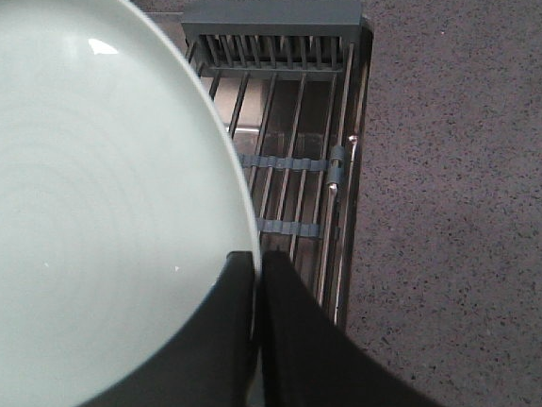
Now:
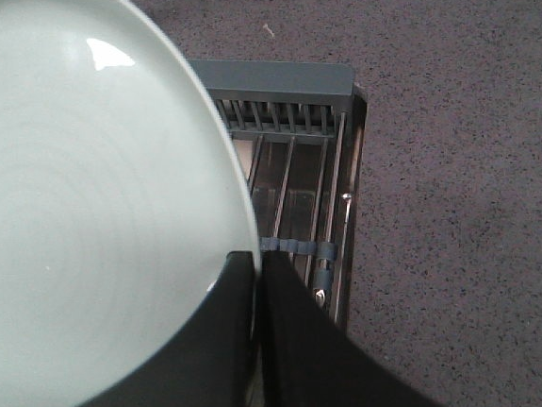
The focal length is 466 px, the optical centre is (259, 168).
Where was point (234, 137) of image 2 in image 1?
[249, 75]
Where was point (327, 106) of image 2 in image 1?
[337, 37]
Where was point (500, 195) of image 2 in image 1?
[492, 100]
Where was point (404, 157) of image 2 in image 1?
[407, 73]
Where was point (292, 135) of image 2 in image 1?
[304, 72]
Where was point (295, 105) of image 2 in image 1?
[307, 38]
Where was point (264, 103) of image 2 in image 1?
[278, 39]
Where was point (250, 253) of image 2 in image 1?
on the gripper
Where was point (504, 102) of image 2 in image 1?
[497, 26]
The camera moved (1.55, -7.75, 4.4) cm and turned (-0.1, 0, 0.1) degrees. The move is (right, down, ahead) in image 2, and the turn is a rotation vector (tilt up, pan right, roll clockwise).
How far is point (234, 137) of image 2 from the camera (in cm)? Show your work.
Match in image 1: (249, 75)
Lens distortion: small
Corrected for the turn = (249, 75) rotated by (0.1, 0, -0.1) degrees = (249, 74)
Disparity in y = 74 - 137 = -63 px
Pixels from centre = 74 - 168 = -94 px
Depth = (focal length * move down - pixels from centre * move ahead) / disparity = (466 * (-7.75) - (-94) * 4.4) / (-63) = (-3611.5 - (-413.6)) / (-63) = -3197.9 / (-63) = 50.8 cm
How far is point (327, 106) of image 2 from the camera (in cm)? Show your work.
Match in image 1: (337, 37)
Lens distortion: small
Corrected for the turn = (337, 37) rotated by (0.1, 0, -0.1) degrees = (337, 36)
Disparity in y = 36 - 106 = -70 px
Pixels from centre = 36 - 168 = -132 px
Depth = (focal length * move down - pixels from centre * move ahead) / disparity = (466 * (-7.75) - (-132) * 4.4) / (-70) = (-3611.5 - (-580.8)) / (-70) = -3030.7 / (-70) = 43.3 cm
